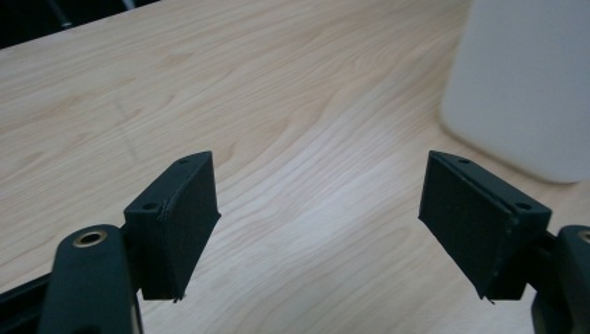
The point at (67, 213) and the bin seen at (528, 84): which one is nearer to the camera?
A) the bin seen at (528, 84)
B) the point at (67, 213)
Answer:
A
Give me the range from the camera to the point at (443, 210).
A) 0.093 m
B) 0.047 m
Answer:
A
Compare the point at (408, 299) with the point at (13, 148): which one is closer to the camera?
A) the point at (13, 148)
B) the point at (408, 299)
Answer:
B
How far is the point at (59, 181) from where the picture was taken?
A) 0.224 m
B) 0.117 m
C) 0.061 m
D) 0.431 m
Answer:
A
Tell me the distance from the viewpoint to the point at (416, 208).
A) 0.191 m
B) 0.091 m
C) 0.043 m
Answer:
A
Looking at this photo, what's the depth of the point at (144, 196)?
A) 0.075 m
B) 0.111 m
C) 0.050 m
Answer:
A
